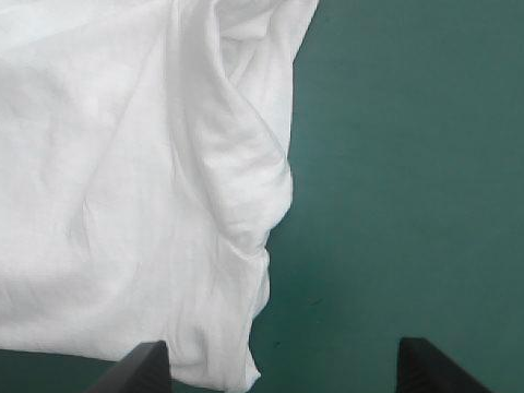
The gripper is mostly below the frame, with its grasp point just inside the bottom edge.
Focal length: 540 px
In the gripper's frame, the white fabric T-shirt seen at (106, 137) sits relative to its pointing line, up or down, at 0.8 inches up.
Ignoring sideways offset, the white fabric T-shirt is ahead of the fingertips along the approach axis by 7.4 inches.
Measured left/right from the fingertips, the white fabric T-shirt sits 3.6 inches to the left.
